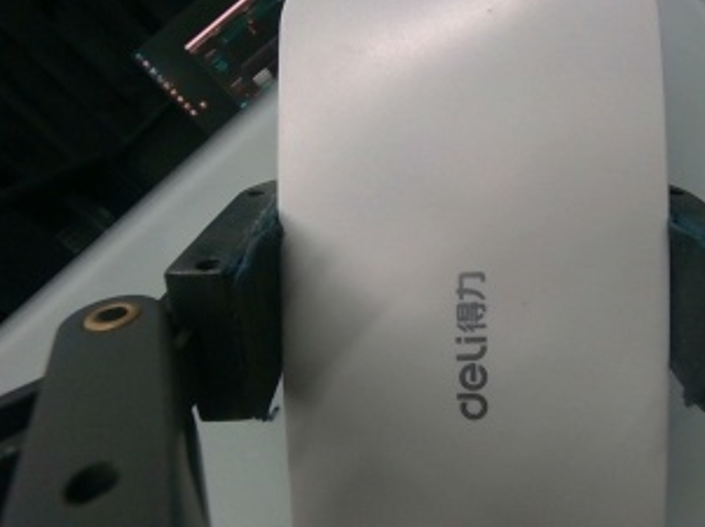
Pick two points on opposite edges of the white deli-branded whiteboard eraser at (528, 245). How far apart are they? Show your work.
Actual span ~ 7.0 cm
Edges: (286, 245), (666, 245)
Span in pixels = 666 - 286 = 380 px
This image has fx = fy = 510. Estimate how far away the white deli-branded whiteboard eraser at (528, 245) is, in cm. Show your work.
Distance from the camera = focal length * actual span / span in pixels = 510 * 7.0 / 380 = 9.4 cm
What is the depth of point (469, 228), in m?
0.093
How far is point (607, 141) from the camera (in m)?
0.092
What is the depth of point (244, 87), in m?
1.171
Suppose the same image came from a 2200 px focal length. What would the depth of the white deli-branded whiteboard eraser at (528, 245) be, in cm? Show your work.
Distance from the camera = focal length * actual span / span in pixels = 2200 * 7.0 / 380 = 40.5 cm
